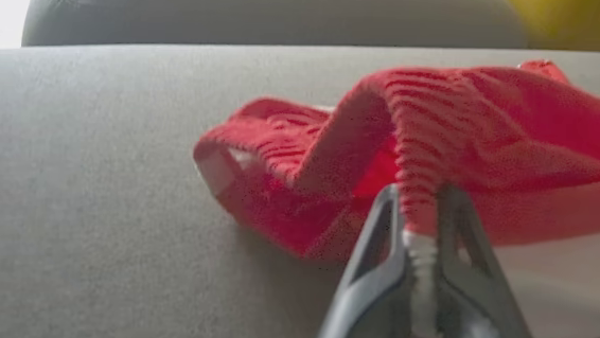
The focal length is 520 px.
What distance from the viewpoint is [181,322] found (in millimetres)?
214

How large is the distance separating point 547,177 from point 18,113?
276 millimetres

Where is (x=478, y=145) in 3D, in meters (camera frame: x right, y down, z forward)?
(0.043, -0.005, 0.121)

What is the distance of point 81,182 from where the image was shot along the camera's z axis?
26.7cm

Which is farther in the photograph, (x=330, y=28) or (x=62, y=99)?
(x=330, y=28)

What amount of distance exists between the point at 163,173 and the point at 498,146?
0.188 metres

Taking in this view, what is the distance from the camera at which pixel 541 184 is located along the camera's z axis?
129 millimetres

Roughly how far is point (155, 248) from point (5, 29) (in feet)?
3.448

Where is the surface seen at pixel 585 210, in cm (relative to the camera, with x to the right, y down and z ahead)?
(7.3, 1.2, 12.5)

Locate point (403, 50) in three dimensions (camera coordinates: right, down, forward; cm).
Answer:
(8.3, -9.7, 41.4)

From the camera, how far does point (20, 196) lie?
25.9cm

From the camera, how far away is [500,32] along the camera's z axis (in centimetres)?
62.6

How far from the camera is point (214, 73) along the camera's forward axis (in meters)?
0.353

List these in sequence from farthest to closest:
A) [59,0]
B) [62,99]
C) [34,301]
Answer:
[59,0] > [62,99] > [34,301]

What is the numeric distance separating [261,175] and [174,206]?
6.4 centimetres

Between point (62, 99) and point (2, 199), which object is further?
point (62, 99)

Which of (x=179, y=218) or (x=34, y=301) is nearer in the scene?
(x=34, y=301)

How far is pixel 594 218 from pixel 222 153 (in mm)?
146

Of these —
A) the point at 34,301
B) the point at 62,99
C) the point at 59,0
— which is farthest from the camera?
the point at 59,0

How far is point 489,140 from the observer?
4.82 inches

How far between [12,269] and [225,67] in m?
0.179

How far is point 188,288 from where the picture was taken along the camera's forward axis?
226 mm

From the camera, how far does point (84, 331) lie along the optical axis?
21.1cm
